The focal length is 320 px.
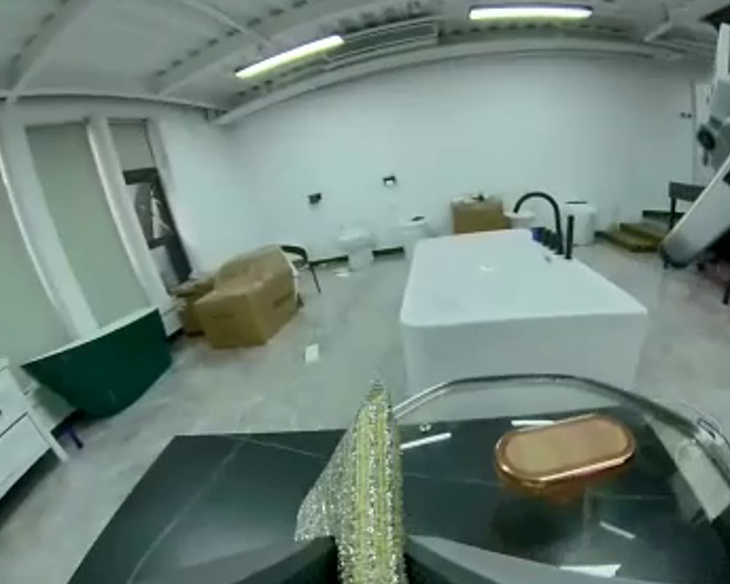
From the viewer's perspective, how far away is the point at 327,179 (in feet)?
16.030

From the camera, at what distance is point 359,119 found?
14.904ft

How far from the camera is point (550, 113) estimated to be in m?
3.960

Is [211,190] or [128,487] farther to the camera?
[211,190]

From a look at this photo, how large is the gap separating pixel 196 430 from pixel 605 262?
13.374 feet

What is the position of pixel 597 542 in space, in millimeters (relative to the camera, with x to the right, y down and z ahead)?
(139, 134, 122)

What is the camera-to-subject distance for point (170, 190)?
3760mm

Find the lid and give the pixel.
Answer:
(688, 483)

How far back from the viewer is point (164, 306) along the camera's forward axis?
10.752ft

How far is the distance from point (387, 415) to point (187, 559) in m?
0.211

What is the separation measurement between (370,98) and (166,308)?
379.9 centimetres

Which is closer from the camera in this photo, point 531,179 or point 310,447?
point 310,447

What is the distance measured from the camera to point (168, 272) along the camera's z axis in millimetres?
3929

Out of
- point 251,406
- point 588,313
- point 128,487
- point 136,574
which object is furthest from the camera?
point 251,406

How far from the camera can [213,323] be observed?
2.631 m

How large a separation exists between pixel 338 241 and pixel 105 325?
2.994 meters

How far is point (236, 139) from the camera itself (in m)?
4.915

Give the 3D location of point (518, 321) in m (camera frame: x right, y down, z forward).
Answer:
(0.439, 0.069, 0.870)
